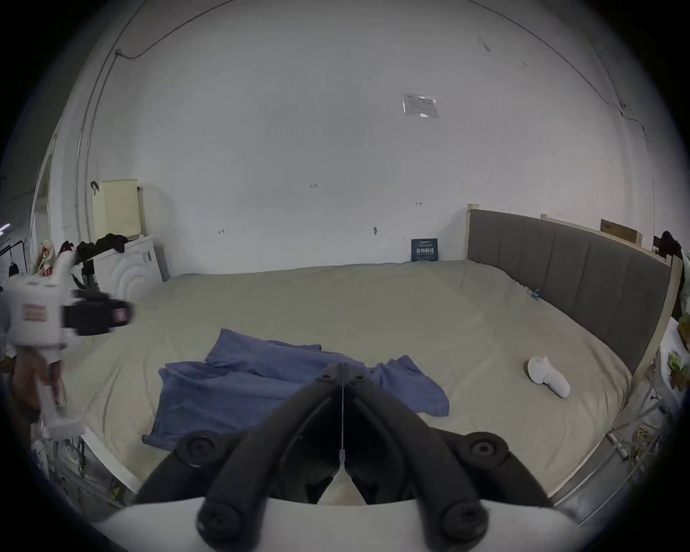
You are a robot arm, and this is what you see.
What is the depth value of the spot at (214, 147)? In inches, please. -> That's 38.7in.
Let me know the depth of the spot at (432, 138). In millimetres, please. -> Roughly 1001mm.
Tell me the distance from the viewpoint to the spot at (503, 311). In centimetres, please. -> Depth: 52.9cm.
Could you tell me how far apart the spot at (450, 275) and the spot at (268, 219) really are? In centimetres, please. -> 106.1cm or so.
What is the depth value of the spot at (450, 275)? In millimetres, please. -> About 884mm.
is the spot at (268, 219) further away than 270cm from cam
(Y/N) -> N.
